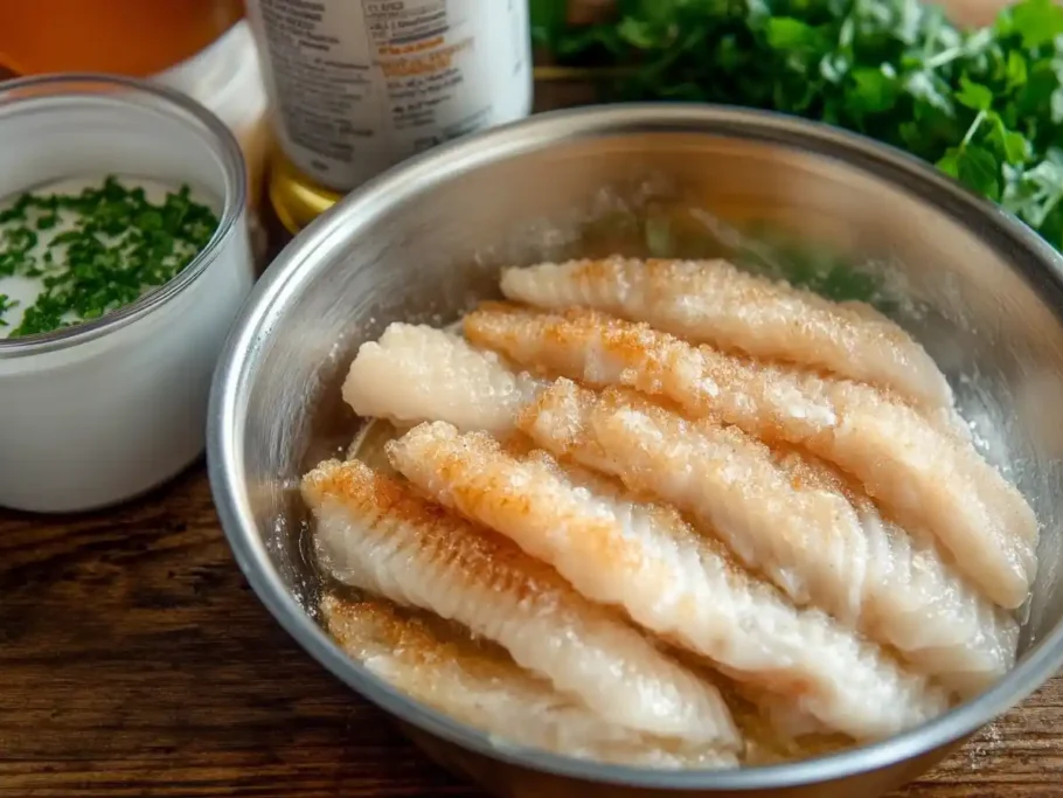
i need the depth for the seasoned fish fillet at column 804, row 418
(Unit: millimeters)

roughly 390 mm

Measure longest side of the seasoned fish fillet at column 804, row 418. (Unit: millimeters)

roughly 130 mm

